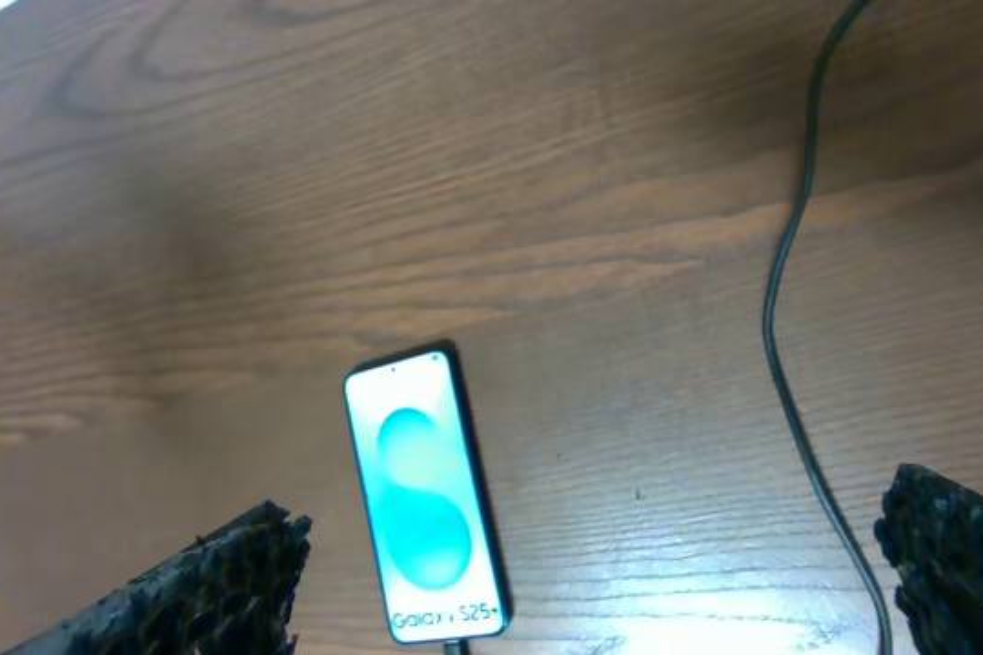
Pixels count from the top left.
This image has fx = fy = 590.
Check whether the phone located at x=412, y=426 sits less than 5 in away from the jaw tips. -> nope
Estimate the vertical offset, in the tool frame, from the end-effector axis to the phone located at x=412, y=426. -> down: 4.7 in
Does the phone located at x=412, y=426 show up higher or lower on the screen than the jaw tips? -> higher
